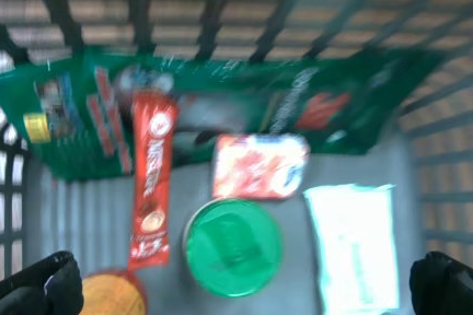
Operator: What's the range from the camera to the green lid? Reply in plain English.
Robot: The photo places the green lid at a depth of 24.0 cm.
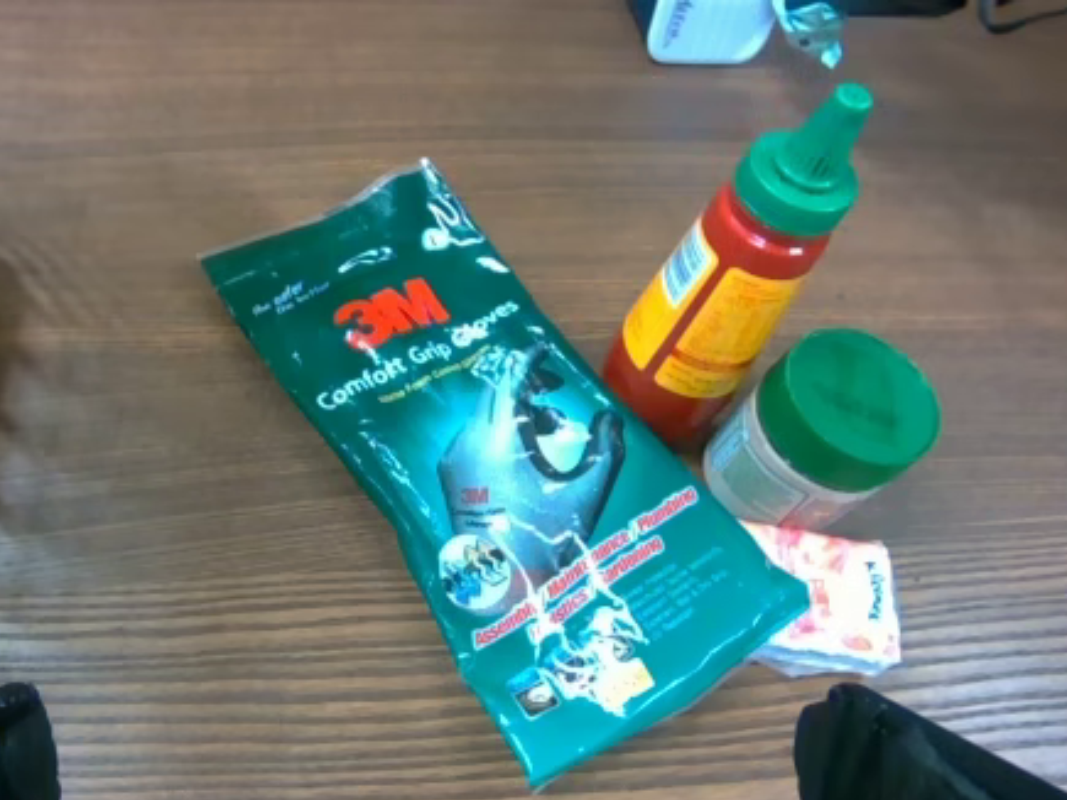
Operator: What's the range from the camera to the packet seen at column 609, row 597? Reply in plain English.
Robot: The photo places the packet seen at column 609, row 597 at a depth of 31.9 cm.
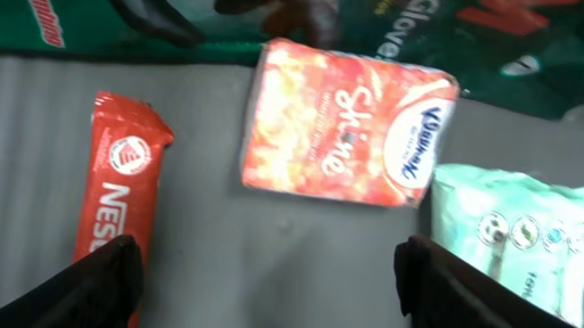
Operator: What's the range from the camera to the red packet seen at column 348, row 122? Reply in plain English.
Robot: The photo places the red packet seen at column 348, row 122 at a depth of 13.2 cm.
